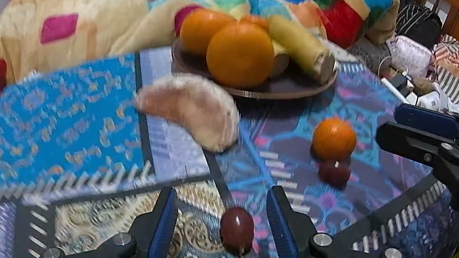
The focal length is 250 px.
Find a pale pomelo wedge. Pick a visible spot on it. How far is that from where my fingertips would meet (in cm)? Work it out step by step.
Where the fingertips would meet: pixel (222, 194), depth ~ 13.1 cm
Pale pomelo wedge: pixel (194, 112), depth ~ 19.9 cm
Forward = object depth - fingertip depth = 19.9 - 13.1 = 6.8 cm
Right of the fingertips ~ -2.3 cm
Down from the fingertips ~ -4.9 cm
Straight-line distance = sqrt(forward**2 + right**2 + down**2) = sqrt(6.8**2 + (-2.3)**2 + (-4.9)**2) = 8.7 cm
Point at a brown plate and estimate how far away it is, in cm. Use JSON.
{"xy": [286, 86], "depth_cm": 25.1}
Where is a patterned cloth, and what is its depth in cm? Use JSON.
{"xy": [62, 128], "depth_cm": 19.3}
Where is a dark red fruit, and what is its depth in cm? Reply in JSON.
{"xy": [236, 228], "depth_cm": 13.1}
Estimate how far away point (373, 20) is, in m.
0.561
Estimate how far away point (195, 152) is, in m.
0.188
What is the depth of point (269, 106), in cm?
23.2
